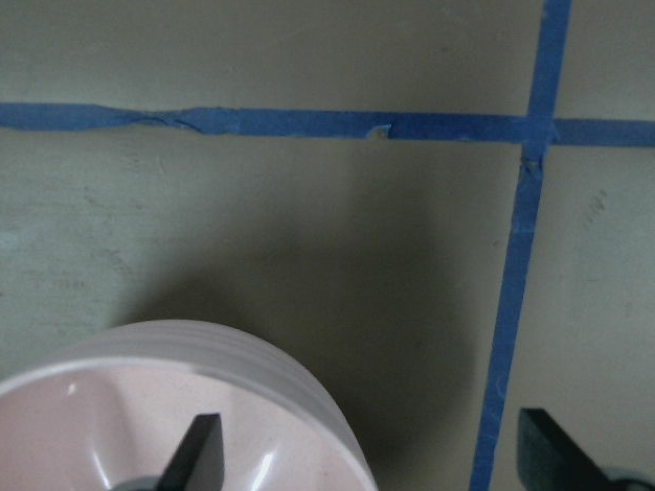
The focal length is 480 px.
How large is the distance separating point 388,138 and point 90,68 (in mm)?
110

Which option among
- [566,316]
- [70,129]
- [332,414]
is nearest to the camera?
[332,414]

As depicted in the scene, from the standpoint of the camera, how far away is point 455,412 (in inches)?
8.65

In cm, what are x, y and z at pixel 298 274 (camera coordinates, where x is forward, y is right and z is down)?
(19.8, -1.2, 1.2)

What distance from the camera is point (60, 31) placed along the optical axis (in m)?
0.169

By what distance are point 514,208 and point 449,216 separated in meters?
0.026

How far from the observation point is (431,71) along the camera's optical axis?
17.3 cm

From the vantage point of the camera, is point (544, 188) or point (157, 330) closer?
point (157, 330)

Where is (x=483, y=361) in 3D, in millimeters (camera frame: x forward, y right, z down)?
(211, 69, 51)

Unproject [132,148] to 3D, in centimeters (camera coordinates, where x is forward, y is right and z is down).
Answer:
(18.2, -7.3, -3.6)

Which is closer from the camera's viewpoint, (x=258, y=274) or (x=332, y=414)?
(x=332, y=414)

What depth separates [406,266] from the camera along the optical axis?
0.645 feet

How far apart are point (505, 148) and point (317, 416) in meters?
0.118

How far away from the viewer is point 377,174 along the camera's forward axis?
18.5 cm

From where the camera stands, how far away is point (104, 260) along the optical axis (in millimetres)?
196

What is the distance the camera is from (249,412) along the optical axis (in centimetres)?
20.9

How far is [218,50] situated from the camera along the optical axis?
17.1cm

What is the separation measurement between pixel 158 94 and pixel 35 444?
0.140 meters

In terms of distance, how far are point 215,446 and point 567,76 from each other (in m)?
0.171

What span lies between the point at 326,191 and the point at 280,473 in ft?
0.417

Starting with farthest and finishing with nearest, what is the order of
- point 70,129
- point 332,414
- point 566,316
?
point 566,316
point 70,129
point 332,414

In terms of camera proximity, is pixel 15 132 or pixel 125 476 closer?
pixel 15 132

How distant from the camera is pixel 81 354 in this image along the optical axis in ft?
0.480
